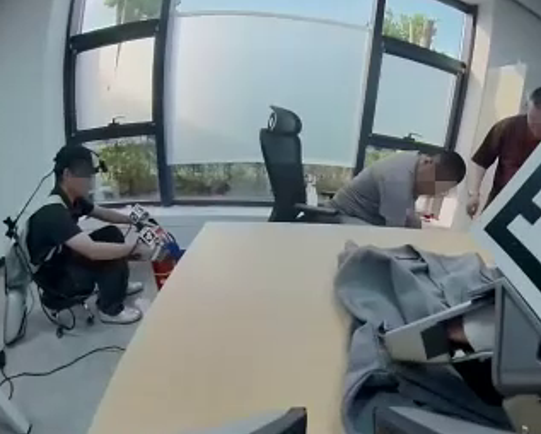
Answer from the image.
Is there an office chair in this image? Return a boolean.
True
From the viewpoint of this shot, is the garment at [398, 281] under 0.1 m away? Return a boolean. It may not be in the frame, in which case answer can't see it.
False
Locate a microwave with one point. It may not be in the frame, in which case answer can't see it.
can't see it
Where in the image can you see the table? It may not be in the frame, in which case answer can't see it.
[244, 313]
